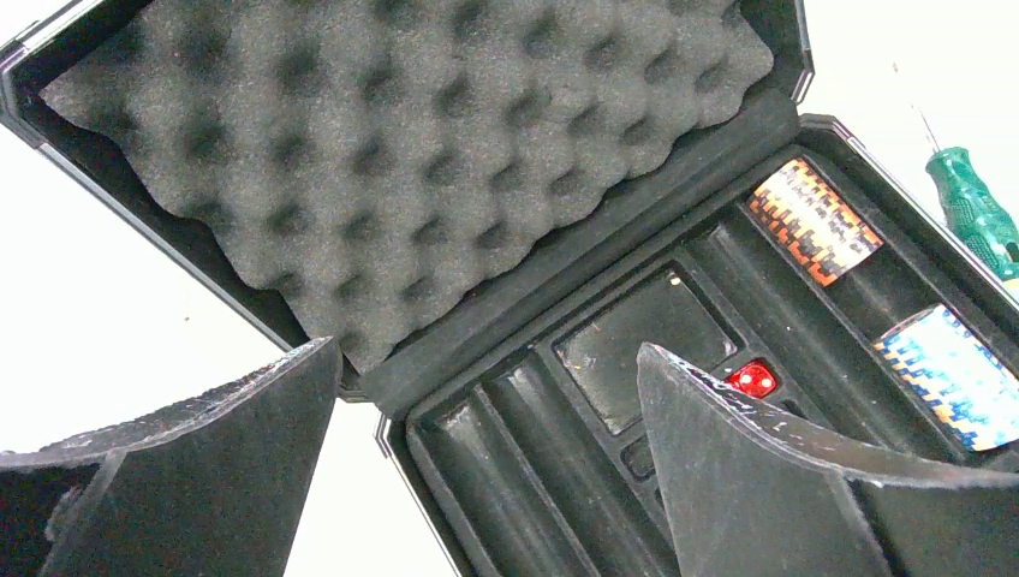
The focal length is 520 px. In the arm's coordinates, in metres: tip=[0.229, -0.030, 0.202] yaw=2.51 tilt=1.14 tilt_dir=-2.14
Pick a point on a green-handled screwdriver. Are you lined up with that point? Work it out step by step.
Green-handled screwdriver: pixel (982, 225)
Spot straight below the gripper: (539, 390)
Error right in the image ~ 0.255 m
Error up in the image ~ 0.090 m
Image right, in the arm's axes = (cos(yaw), sin(yaw)) = (cos(2.51), sin(2.51)) = (-0.807, 0.590)
Image up, in the arm's axes = (-sin(yaw), cos(yaw)) = (-0.590, -0.807)
Move = error right * image right + error up * image up = 0.255 * (-0.807, 0.590) + 0.090 * (-0.590, -0.807) = (-0.259, 0.078) m
Goal = tip + move = (0.229, -0.030) + (-0.259, 0.078) = (-0.030, 0.048) m
Distance to move = sqrt((-0.259)**2 + 0.078**2) = 0.270 m
Lined up (within 0.02 m)? 0.270 >= 0.02, so no
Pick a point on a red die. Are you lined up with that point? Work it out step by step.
Red die: pixel (751, 379)
Spot straight below the gripper: (539, 390)
Error right in the image ~ 0.122 m
Error up in the image ~ 0.005 m
Image right, in the arm's axes = (cos(yaw), sin(yaw)) = (cos(2.51), sin(2.51)) = (-0.807, 0.590)
Image up, in the arm's axes = (-sin(yaw), cos(yaw)) = (-0.590, -0.807)
Move = error right * image right + error up * image up = 0.122 * (-0.807, 0.590) + 0.005 * (-0.590, -0.807) = (-0.101, 0.068) m
Goal = tip + move = (0.229, -0.030) + (-0.101, 0.068) = (0.128, 0.038) m
Distance to move = sqrt((-0.101)**2 + 0.068**2) = 0.122 m
Lined up (within 0.02 m)? 0.122 >= 0.02, so no
